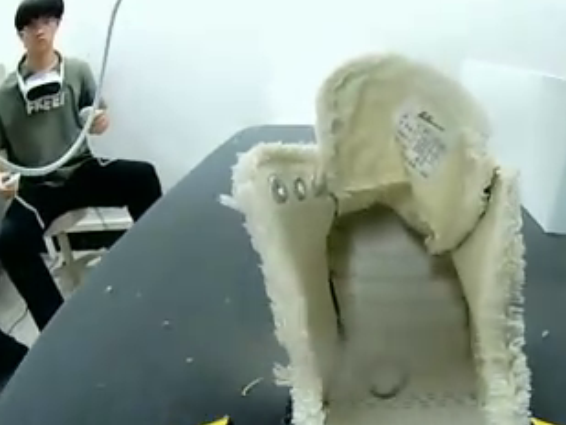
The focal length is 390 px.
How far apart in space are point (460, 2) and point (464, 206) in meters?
1.445

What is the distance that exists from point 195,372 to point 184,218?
7.37 inches

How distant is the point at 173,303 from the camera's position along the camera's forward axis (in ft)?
0.745

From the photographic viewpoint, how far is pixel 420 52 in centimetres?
132.1

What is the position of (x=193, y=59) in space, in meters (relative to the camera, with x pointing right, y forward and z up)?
(-0.396, 1.493, 0.635)

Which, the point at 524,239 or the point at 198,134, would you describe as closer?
the point at 524,239

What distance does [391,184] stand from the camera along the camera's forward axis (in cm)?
18.1

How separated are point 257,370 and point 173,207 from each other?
9.11 inches

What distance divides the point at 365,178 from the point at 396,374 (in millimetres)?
91

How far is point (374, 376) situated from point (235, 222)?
0.652 feet

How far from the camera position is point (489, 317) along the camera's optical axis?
99mm

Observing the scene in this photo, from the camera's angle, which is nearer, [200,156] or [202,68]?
[202,68]

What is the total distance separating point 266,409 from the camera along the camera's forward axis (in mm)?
149

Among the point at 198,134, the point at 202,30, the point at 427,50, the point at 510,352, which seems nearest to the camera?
the point at 510,352

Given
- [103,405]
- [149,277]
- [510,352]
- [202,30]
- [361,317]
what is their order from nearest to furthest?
1. [510,352]
2. [103,405]
3. [361,317]
4. [149,277]
5. [202,30]

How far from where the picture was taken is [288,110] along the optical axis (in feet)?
5.003

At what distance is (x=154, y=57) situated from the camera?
1.510m

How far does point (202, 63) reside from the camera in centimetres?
149.6

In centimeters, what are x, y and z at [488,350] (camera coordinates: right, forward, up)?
(5.9, 9.5, -3.9)

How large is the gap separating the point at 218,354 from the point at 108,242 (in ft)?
6.460

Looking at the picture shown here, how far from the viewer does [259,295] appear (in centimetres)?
22.6

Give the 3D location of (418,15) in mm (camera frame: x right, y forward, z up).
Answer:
(445, 1264, 765)

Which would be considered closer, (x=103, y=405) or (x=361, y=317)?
(x=103, y=405)
